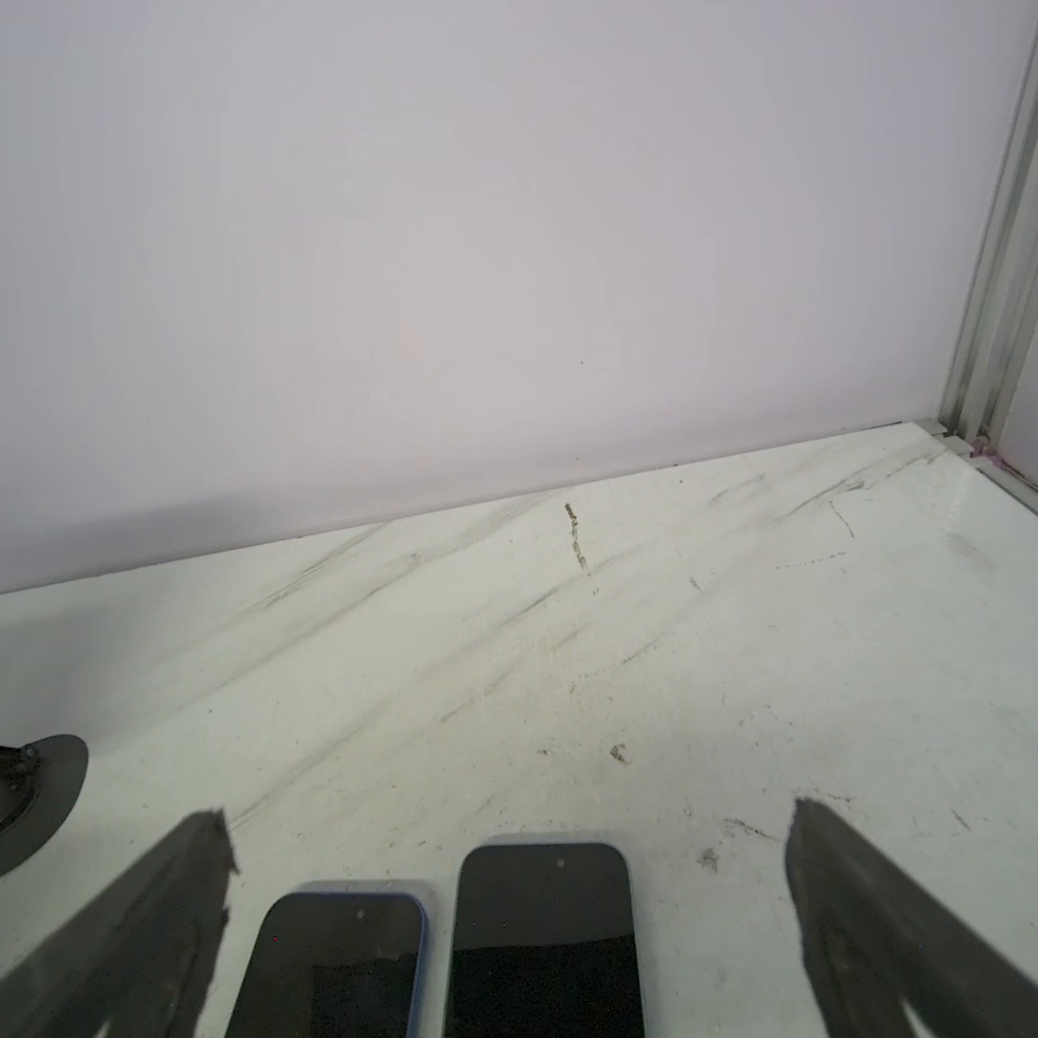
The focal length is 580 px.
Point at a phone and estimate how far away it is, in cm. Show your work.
Position in the image: (546, 975)
Endpoints: (453, 940), (634, 940)
Apparent size = 634 − 453 = 181 px
True size ≈ 6.9 cm
Depth = focal length × true size ÷ apparent size = 580 × 6.9 ÷ 181 = 22.1 cm
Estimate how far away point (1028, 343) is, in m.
0.423
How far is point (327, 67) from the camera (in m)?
0.345
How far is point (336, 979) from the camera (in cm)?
22.1
